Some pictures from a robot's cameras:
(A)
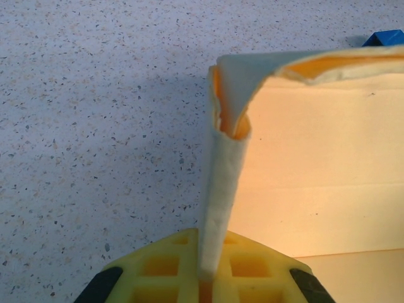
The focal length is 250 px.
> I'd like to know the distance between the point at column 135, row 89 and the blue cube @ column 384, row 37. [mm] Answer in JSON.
{"result_mm": 272}
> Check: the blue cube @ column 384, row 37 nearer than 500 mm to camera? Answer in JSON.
{"result": true}
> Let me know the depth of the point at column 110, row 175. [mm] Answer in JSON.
{"result_mm": 195}
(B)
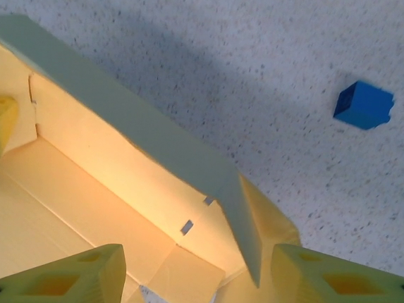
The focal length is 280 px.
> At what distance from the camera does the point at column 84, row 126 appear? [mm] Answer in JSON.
{"result_mm": 187}
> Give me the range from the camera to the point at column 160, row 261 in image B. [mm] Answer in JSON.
{"result_mm": 196}
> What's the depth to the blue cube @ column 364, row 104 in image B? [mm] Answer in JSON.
{"result_mm": 272}
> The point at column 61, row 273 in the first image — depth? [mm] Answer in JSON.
{"result_mm": 163}
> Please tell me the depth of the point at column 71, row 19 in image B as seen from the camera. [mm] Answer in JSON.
{"result_mm": 300}
